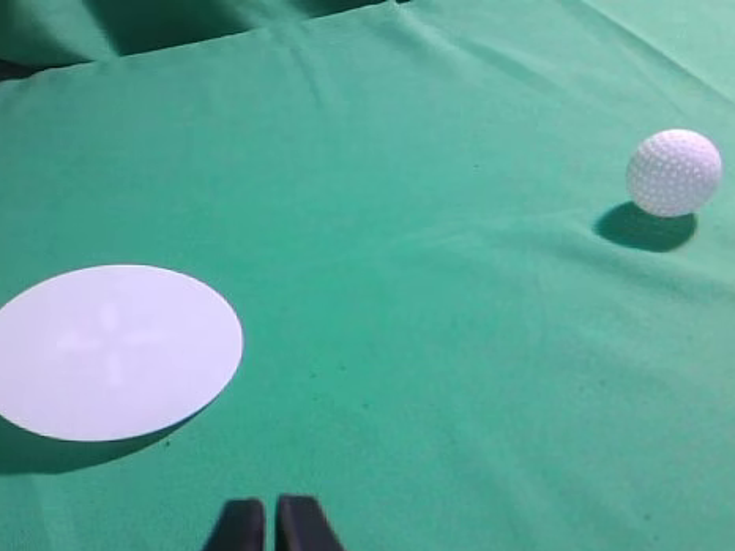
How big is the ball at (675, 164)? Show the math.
True span ≈ 3.9 cm
Opposite edges: (675, 130), (675, 217)
Span in pixels = 217 − 130 = 87 px
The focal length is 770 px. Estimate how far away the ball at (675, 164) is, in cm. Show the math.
Depth = focal length × true span ÷ span in pixels = 770 × 3.9 ÷ 87 = 34.5 cm
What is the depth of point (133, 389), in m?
0.331
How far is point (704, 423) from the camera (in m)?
0.281
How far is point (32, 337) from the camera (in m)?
0.359
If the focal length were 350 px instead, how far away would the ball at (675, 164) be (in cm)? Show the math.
Depth = focal length × true span ÷ span in pixels = 350 × 3.9 ÷ 87 = 15.7 cm
